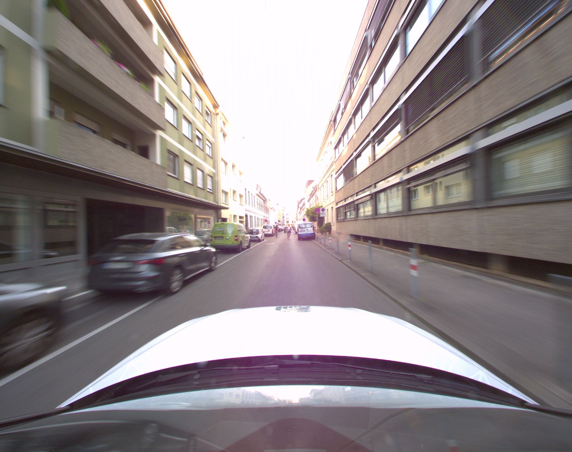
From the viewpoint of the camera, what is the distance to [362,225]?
561 inches

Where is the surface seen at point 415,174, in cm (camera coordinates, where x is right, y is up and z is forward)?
(463, 183, 788)

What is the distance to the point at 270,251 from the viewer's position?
12597mm

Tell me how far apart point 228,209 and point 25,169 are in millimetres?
16482

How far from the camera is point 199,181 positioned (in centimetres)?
1619

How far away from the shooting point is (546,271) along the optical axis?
4284 millimetres

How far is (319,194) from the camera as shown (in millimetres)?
35547

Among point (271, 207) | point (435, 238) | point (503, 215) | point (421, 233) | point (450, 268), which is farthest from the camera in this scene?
point (271, 207)

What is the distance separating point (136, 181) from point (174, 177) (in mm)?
4995

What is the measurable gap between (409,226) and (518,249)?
412 centimetres

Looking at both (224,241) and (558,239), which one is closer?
(558,239)

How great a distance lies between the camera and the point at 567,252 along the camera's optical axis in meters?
3.66

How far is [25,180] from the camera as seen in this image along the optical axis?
546cm

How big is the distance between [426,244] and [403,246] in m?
1.66

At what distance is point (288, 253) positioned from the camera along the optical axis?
1156 centimetres

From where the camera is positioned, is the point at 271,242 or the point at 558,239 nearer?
the point at 558,239

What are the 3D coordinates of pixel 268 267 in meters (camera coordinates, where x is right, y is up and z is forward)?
(-0.78, -1.53, 7.78)

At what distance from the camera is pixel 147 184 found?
846 centimetres

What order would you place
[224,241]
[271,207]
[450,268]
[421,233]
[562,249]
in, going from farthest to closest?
1. [271,207]
2. [224,241]
3. [421,233]
4. [450,268]
5. [562,249]

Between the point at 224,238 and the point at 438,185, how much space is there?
10339mm

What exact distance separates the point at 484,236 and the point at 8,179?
11571mm

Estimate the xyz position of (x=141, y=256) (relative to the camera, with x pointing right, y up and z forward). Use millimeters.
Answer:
(-3149, -655, 4538)

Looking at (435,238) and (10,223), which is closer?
(435,238)
